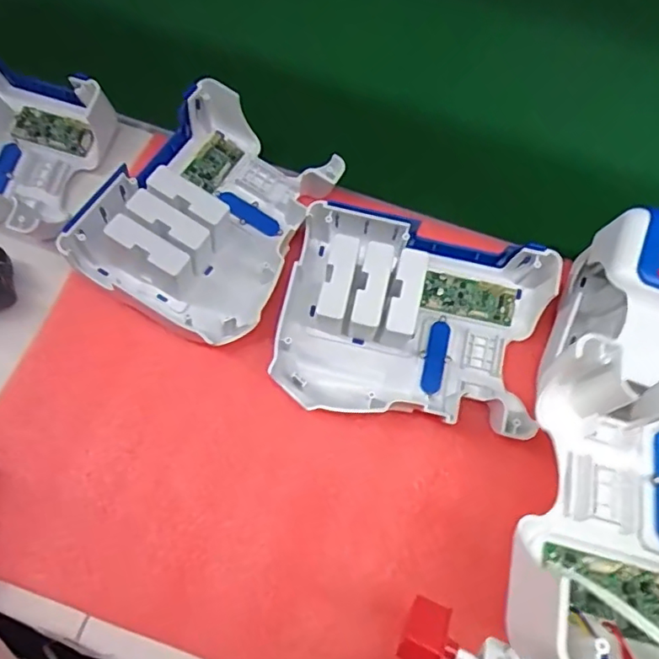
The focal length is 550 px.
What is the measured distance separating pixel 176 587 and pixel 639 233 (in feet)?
1.207

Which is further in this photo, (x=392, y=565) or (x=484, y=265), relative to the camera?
(x=484, y=265)

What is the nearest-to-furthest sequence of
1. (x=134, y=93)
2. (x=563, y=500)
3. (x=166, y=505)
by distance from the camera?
(x=563, y=500)
(x=166, y=505)
(x=134, y=93)

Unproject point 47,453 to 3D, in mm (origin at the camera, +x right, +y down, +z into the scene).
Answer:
(-198, 87, 389)

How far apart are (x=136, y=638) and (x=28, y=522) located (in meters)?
0.106

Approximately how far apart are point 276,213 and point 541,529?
312mm

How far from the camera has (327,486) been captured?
378 millimetres

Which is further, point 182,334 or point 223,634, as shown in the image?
point 182,334

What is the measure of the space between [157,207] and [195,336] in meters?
0.097

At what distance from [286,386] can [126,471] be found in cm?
12.6

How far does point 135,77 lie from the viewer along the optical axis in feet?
2.837

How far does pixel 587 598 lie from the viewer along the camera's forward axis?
244 mm

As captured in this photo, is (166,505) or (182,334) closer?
(166,505)

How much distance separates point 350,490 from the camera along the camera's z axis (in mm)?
378

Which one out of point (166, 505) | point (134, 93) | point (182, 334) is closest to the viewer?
point (166, 505)

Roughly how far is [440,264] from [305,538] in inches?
8.72

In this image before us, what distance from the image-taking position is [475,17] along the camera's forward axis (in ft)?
2.441

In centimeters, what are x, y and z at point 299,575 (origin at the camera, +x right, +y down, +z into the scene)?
(-1.9, 16.0, 36.0)

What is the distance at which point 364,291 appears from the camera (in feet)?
1.217

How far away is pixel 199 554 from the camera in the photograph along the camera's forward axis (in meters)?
0.363

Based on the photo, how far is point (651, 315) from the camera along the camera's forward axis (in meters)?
0.343

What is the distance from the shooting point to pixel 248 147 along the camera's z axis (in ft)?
1.611

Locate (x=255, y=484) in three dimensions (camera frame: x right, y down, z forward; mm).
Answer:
(-51, 107, 381)
